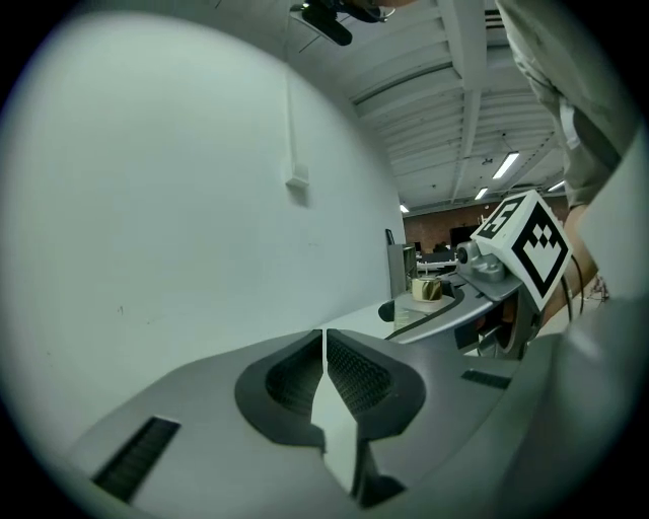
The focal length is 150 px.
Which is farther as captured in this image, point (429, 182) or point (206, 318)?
point (429, 182)

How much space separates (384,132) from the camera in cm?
159.9

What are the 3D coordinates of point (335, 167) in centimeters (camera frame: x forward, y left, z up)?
(76.7, -5.5, 49.9)

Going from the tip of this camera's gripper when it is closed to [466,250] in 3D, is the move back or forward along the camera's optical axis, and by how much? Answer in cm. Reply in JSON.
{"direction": "forward", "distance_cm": 2.0}

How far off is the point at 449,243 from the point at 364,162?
479.6 cm

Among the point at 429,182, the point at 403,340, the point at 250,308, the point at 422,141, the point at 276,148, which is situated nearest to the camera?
the point at 403,340

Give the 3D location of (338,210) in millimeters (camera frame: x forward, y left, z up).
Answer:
(750, -66, 244)

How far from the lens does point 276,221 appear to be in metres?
0.47

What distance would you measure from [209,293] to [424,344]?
407 millimetres

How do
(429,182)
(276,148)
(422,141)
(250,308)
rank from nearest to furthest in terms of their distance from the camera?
(250,308), (276,148), (422,141), (429,182)

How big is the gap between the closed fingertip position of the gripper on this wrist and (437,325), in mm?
76

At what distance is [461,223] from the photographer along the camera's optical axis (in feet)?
12.89

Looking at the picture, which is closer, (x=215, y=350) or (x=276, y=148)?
(x=215, y=350)

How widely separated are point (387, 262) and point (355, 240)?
592 millimetres

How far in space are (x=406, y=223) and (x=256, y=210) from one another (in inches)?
210.95

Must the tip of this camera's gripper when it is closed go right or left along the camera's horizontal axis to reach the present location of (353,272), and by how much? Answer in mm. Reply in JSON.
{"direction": "right", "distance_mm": 144}

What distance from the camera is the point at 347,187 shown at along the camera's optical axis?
0.85m

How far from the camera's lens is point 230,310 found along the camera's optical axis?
341mm

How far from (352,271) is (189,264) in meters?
0.70

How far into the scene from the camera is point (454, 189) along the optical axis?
10.398 ft

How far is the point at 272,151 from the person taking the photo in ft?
1.52

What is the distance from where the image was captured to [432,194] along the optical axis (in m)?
3.79

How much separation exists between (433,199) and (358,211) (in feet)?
16.18

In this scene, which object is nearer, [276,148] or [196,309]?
[196,309]

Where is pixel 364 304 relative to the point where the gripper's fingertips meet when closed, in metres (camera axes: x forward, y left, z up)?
(0.779, -0.230, -0.225)

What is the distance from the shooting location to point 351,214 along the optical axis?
0.85 meters

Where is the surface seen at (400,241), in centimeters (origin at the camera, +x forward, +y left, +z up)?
(171.5, -89.2, 20.2)
